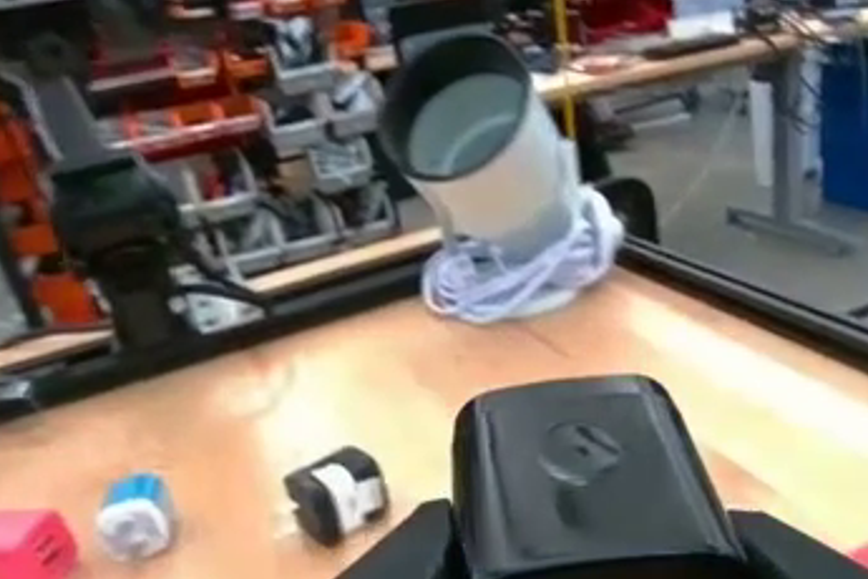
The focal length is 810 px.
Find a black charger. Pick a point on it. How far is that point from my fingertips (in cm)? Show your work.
Where the fingertips would meet: at (587, 534), depth ≈ 10.9 cm
Black charger: at (597, 557), depth ≈ 8.4 cm
Ahead = object depth - fingertip depth = 8.4 - 10.9 = -2.5 cm
Right of the fingertips ≈ -0.1 cm
Down from the fingertips ≈ -0.2 cm
Total distance = √(ahead² + right² + down²) = √((-2.5)² + (-0.1)² + (-0.2)²) = 2.5 cm
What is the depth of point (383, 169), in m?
2.22
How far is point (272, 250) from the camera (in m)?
2.13
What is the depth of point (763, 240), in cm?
304.6
